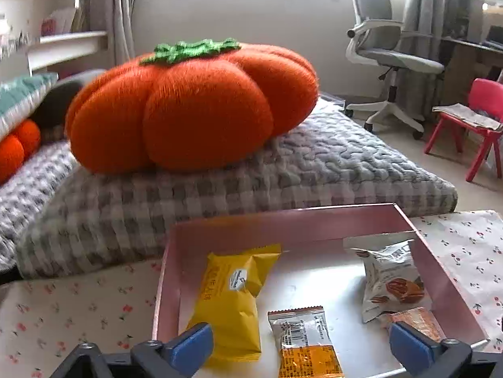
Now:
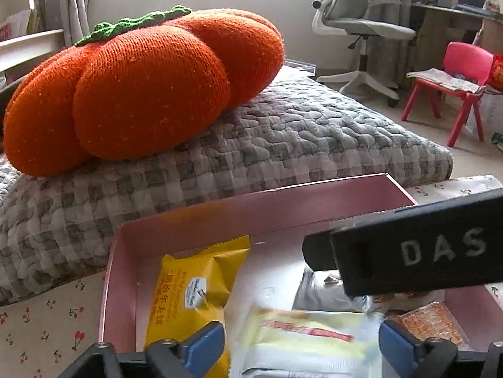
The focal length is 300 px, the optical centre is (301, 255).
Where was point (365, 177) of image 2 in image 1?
[377, 206]
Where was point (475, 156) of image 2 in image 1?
[490, 192]
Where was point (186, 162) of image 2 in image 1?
[231, 179]
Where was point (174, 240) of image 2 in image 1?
[217, 242]
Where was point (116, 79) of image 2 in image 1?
[182, 105]
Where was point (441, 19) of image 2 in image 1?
[469, 54]
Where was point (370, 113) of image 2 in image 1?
[388, 149]
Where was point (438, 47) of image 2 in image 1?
[464, 82]
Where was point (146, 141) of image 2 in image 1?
[202, 159]
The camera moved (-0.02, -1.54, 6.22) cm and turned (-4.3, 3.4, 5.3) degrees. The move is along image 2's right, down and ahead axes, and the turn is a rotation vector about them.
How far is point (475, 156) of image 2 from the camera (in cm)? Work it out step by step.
Same point in image 1: (490, 192)
Lens distortion: too large to triangulate
Depth: about 115.5 cm
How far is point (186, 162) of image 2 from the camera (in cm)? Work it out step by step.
Same point in image 1: (231, 179)
Lens distortion: too large to triangulate
Depth: about 25.8 cm
